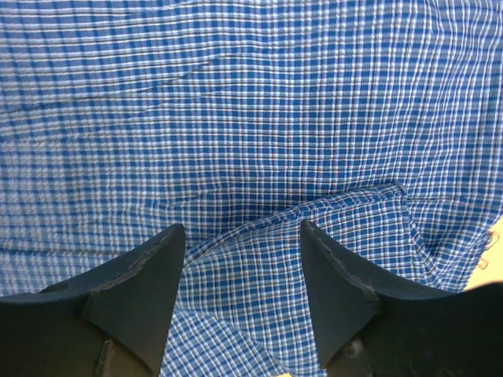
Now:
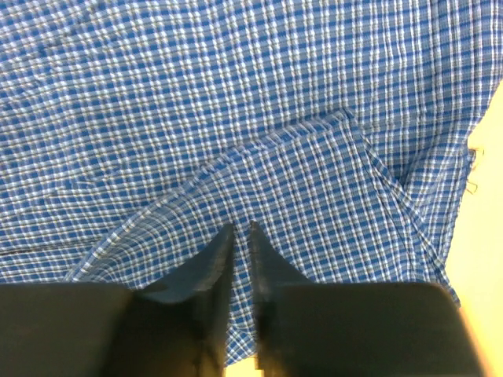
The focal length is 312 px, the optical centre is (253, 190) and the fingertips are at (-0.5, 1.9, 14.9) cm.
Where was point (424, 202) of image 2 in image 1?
[446, 271]
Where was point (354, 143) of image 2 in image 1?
[401, 215]
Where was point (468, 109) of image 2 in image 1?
[498, 203]
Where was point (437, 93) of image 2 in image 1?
[473, 183]
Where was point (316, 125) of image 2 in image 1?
[374, 195]
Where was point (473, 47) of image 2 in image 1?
out of view
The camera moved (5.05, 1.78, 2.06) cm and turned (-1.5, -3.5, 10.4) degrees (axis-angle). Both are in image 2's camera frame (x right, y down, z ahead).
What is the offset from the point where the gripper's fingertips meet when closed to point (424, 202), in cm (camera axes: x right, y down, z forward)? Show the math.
In image 1: (446, 271)
Lens distortion: small
With the camera's turn undone = (446, 271) rotated by (1.5, 3.5, -10.4) degrees = (484, 226)
Disparity in x = 484 - 424 = 60 px
Pixels from centre = 484 - 253 = 231 px
Depth = (focal length * move right - pixels from centre * move ahead) / disparity = (312 * 5.05 - 231 * 2.06) / 60 = (1575.6 - 475.86) / 60 = 1099.74 / 60 = 18.3 cm
Right of the camera: about 10.2 cm
Down from the camera: about 0.7 cm
From the fingertips = (right, down, depth) - fingertips = (10.2, 0.7, 18.3) - (-0.5, 1.9, 14.9) = (10.7, -1.2, 3.4) cm
Between the fingers? no
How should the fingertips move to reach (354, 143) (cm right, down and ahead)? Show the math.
In image 1: (401, 215)
Lens distortion: small
With the camera's turn undone = (401, 215) rotated by (1.5, 3.5, -10.4) degrees = (426, 178)
Disparity in x = 426 - 354 = 72 px
Pixels from centre = 426 - 253 = 173 px
Depth = (focal length * move right - pixels from centre * move ahead) / disparity = (312 * 5.05 - 173 * 2.06) / 72 = (1575.6 - 356.38) / 72 = 1219.22 / 72 = 16.9 cm
Right of the camera = (x - centre x) * depth / focal length = (354 - 253) * 16.9 / 312 = 5.5 cm
Down from the camera = (y - centre y) * depth / focal length = (143 - 190) * 16.9 / 312 = -2.5 cm
From the fingertips = (right, down, depth) - fingertips = (5.5, -2.5, 16.9) - (-0.5, 1.9, 14.9) = (6.0, -4.4, 2.0) cm
Between the fingers? no
